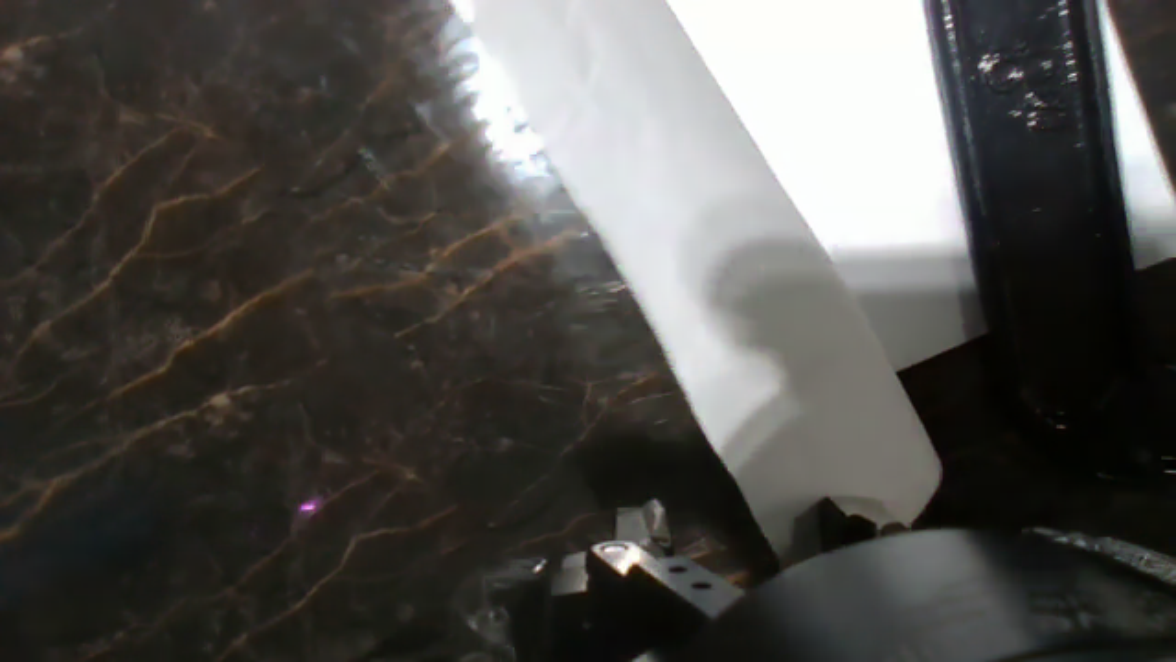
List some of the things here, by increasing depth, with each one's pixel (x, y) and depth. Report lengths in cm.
black metal bar: [1026, 94], 27.6 cm
white paper sheet: [840, 102], 28.3 cm

